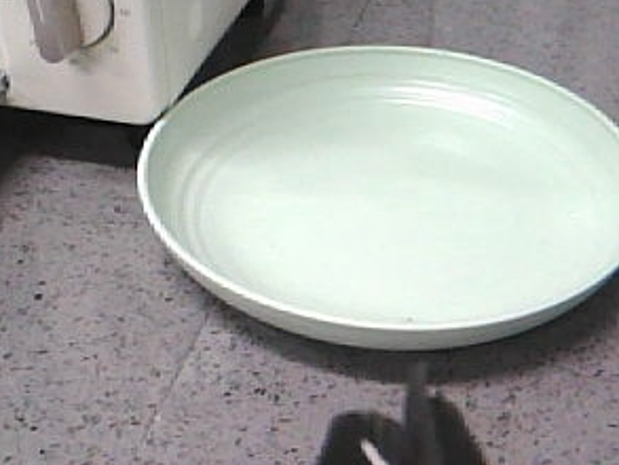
Point (68, 265) is at a depth of 396 mm.
Point (520, 104) is at a depth of 456 mm.
The distance between the lens and point (590, 121) is 431 mm.
In camera coordinates, point (28, 309) has a depth of 376 mm.
Looking through the camera, point (129, 375) is about 350 mm away.
Point (51, 51) sits 392 mm from the camera.
